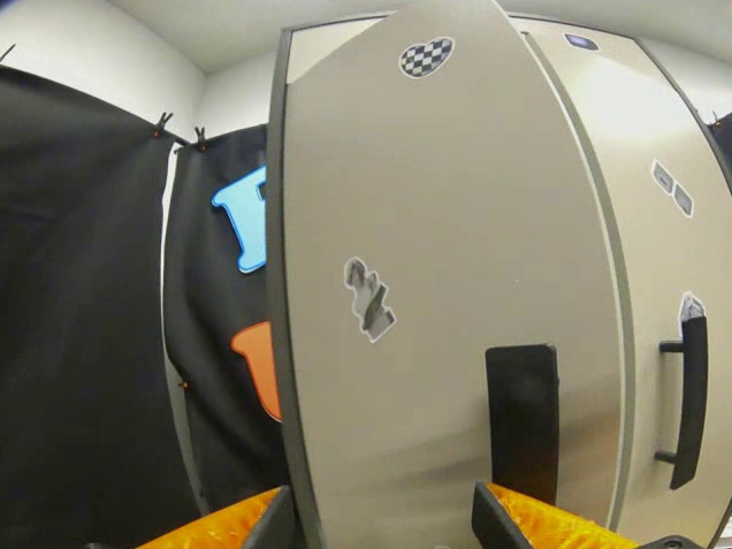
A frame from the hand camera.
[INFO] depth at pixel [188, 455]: 31.0 inches
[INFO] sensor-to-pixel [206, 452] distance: 31.6 inches
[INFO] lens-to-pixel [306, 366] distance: 11.0 inches
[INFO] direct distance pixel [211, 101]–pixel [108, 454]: 65.5 inches
